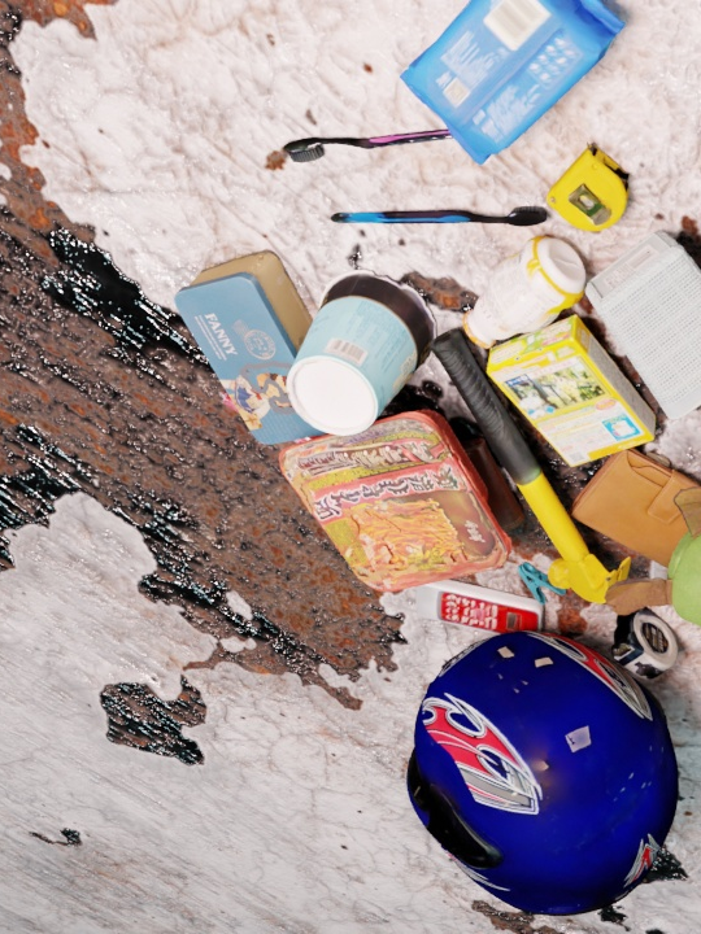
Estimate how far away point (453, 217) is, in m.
0.96
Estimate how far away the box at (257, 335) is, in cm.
106.2
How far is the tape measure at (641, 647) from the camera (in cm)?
118.8
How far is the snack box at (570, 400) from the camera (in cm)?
101.8
